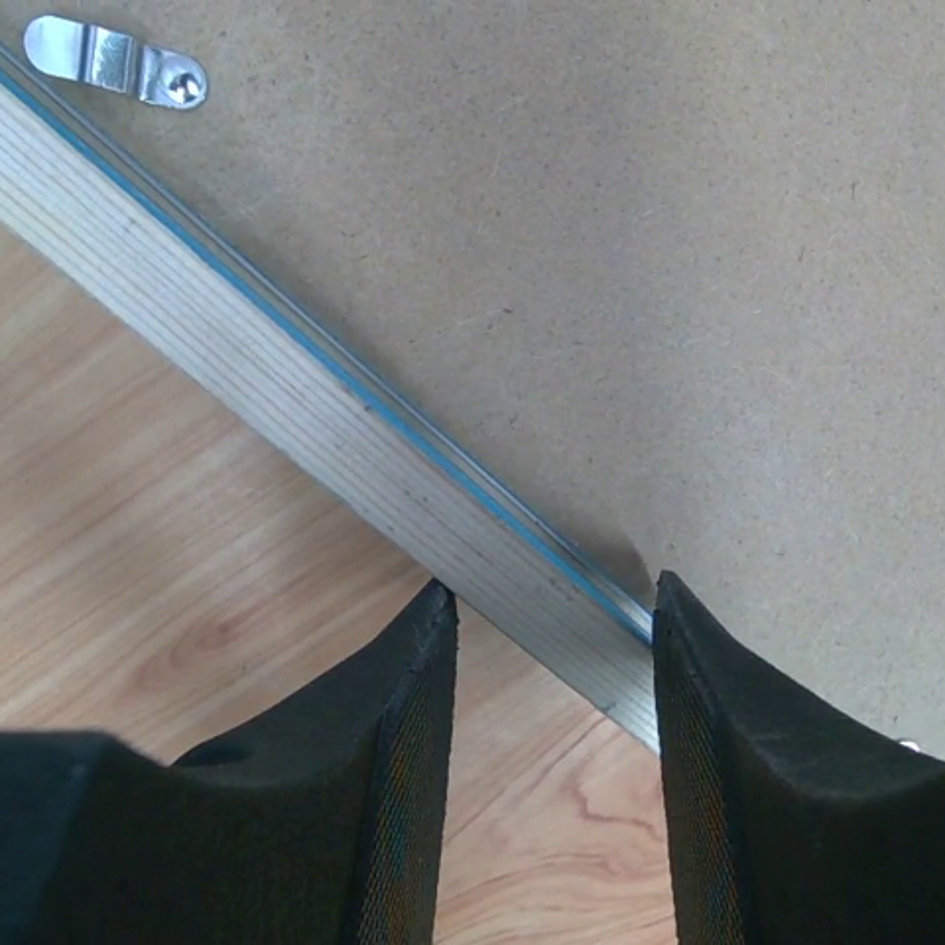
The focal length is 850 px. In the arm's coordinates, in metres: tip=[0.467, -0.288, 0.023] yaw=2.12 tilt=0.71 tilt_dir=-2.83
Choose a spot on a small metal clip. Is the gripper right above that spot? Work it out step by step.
Small metal clip: pixel (85, 54)
Spot straight below the gripper: (558, 587)
Error right in the picture ≈ -0.069 m
Error up in the picture ≈ 0.081 m
Picture right, in the arm's axes = (cos(yaw), sin(yaw)) = (cos(2.12), sin(2.12)) = (-0.522, 0.853)
Picture up, in the arm's axes = (-sin(yaw), cos(yaw)) = (-0.853, -0.522)
Move = error right · picture right + error up · picture up = -0.069 · (-0.522, 0.853) + 0.081 · (-0.853, -0.522) = (-0.033, -0.101) m
New position = tip + move = (0.467, -0.288) + (-0.033, -0.101) = (0.434, -0.389) m
Distance to move = √((-0.033)² + (-0.101)²) = 0.106 m
Lined up (within 0.02 m)? 0.106 ≥ 0.02, so no
